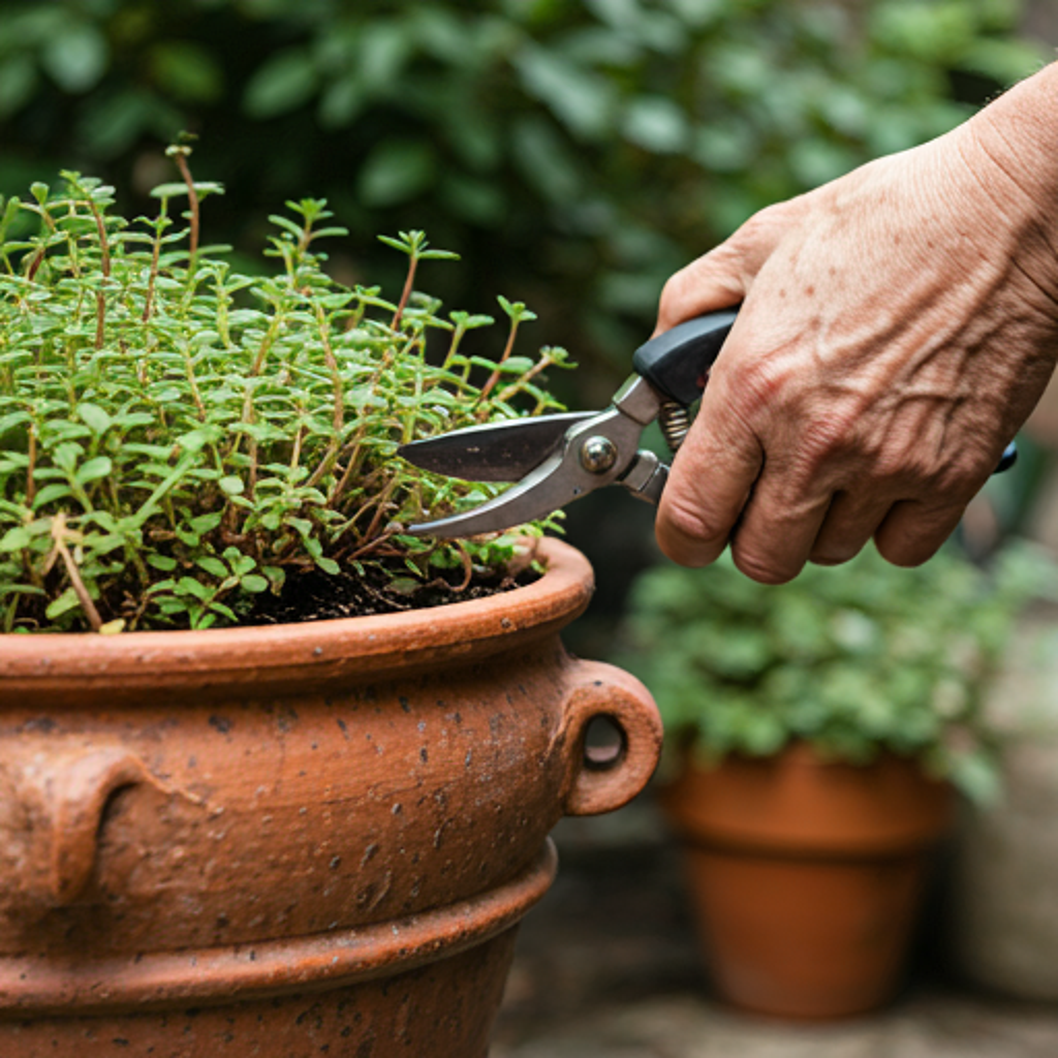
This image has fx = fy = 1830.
### Guess the length of the leafy bush seen at (833, 660). I need it in inches.
8.6 inches.

### What is the length of the black handle seen at (699, 354) at its widest or tallest, whichever is longer? I need it in inches.
5.5 inches.

### What is the longest dimension of the pruning shears? I need it in inches.
8.5 inches.

### Before I pick it up, is the potted green plant seen at (817, 757) wider than 20 inches? Answer yes or no.
No.

### From this vantage point, how far off is the leafy bush seen at (833, 660)? I need it in inches.
42.1 inches.

